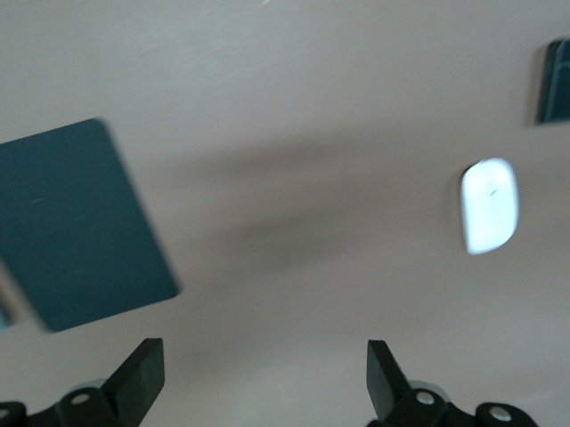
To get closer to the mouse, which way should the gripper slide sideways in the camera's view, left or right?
right

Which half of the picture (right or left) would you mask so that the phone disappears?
right

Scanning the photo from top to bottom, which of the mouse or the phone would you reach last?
the mouse

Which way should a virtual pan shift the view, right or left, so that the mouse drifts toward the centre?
right

